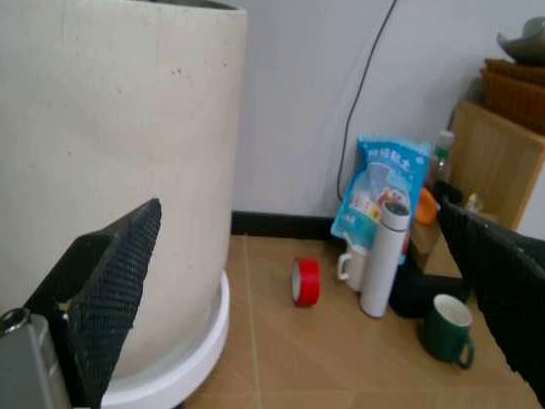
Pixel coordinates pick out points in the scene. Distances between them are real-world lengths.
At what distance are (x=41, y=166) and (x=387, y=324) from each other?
760mm

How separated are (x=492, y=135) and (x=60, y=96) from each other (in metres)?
0.91

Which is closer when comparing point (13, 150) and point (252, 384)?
point (13, 150)

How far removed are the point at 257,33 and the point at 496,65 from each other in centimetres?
63.3

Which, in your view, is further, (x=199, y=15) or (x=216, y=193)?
(x=216, y=193)

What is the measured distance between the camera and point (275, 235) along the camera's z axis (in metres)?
1.02

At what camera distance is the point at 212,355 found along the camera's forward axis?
568 millimetres

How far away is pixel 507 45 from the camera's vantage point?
793mm

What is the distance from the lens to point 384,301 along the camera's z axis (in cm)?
80.4

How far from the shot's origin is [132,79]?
32.7cm

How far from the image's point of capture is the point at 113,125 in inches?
13.12

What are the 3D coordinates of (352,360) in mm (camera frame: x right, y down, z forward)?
(177, 258, 717)

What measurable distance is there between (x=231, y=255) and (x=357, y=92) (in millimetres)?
498

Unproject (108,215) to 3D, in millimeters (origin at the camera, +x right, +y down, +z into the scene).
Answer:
(-186, 9, 363)

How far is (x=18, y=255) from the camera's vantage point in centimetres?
36.4

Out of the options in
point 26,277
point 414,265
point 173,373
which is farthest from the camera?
point 414,265

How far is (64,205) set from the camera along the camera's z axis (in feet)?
1.13

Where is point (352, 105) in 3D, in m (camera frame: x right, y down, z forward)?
(0.228, -0.211, 0.927)

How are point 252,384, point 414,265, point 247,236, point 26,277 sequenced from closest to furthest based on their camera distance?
1. point 26,277
2. point 252,384
3. point 414,265
4. point 247,236

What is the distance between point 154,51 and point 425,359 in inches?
29.15

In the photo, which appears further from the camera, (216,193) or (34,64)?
(216,193)

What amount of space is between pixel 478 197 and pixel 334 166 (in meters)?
0.37

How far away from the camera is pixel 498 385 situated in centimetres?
72.7
